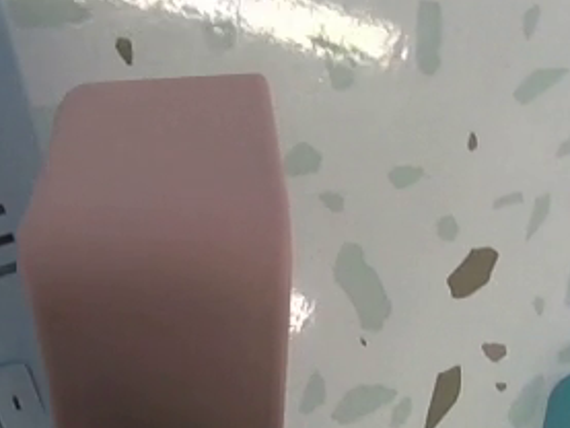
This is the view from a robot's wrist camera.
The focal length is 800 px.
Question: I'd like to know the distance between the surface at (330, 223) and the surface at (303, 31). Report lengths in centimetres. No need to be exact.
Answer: 5 cm

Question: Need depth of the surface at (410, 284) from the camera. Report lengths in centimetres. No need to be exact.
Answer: 24 cm

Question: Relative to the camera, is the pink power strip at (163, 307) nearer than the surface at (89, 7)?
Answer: yes

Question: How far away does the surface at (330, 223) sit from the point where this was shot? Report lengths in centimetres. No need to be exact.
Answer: 22 cm

